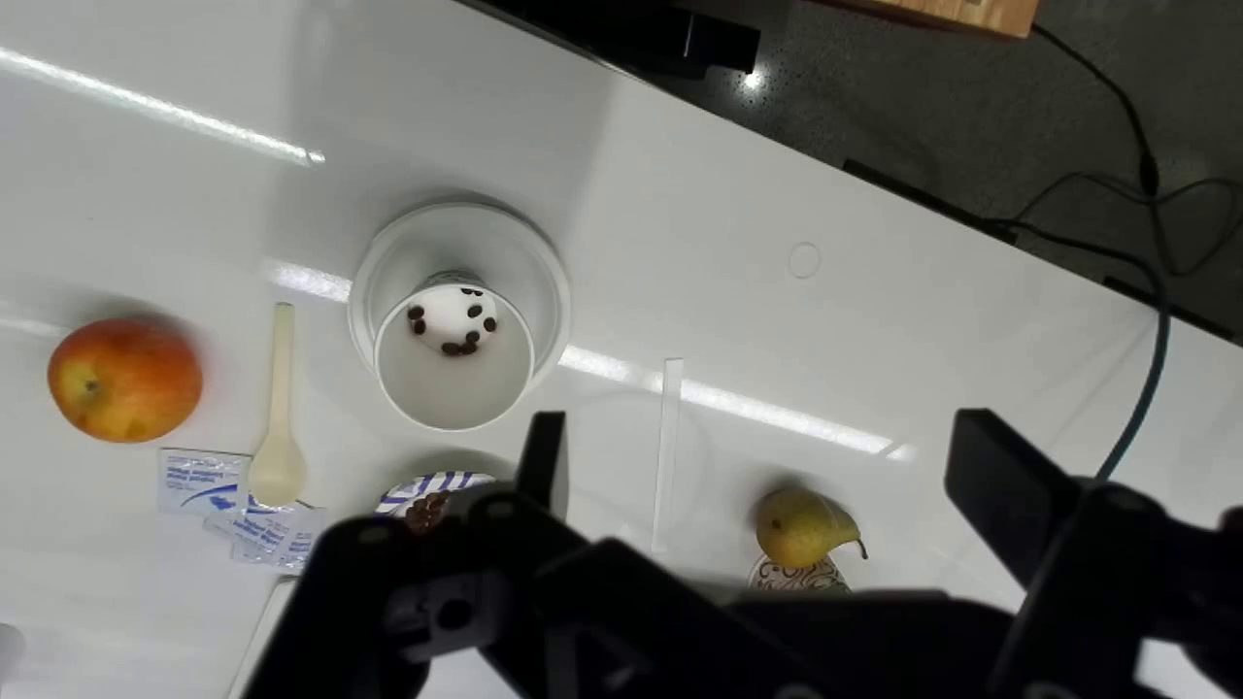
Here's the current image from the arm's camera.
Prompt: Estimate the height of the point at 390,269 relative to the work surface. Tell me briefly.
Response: Its height is 1.8 cm.

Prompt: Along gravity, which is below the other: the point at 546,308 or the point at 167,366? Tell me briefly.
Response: The point at 546,308 is lower.

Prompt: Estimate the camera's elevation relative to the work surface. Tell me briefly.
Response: The camera is at 49.6 cm.

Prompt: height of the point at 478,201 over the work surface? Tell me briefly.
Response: Its height is 0.0 cm.

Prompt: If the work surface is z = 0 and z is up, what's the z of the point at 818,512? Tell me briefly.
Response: Its height is 4.8 cm.

